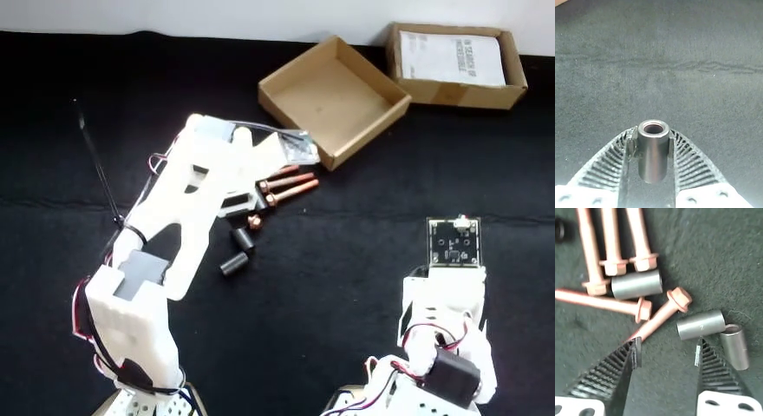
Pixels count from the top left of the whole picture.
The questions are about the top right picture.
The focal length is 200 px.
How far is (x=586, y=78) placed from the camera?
0.752 ft

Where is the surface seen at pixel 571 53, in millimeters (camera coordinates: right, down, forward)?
(-103, -60, 232)

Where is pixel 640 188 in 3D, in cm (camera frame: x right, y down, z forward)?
(-2.0, 9.0, 21.3)

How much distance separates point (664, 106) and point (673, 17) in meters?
0.142

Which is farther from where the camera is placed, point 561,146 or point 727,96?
point 727,96

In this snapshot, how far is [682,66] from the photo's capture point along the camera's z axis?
27.4 centimetres

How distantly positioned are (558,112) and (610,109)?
0.053 metres

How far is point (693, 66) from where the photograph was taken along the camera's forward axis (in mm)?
279

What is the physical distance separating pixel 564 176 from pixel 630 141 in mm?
122

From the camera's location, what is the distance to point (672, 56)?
0.898ft

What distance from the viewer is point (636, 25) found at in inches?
10.65

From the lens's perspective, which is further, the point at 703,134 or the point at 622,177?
the point at 703,134

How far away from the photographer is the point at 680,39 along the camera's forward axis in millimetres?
286

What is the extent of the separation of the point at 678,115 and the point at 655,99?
0.116 ft

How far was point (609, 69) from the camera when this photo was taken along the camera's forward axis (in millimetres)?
240

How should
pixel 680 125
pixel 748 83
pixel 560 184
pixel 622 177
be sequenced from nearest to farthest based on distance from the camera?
pixel 622 177 → pixel 560 184 → pixel 680 125 → pixel 748 83

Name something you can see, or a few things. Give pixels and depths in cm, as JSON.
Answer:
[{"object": "single sleeve", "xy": [652, 160], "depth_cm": 12.4}]

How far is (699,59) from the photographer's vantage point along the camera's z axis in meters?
0.286
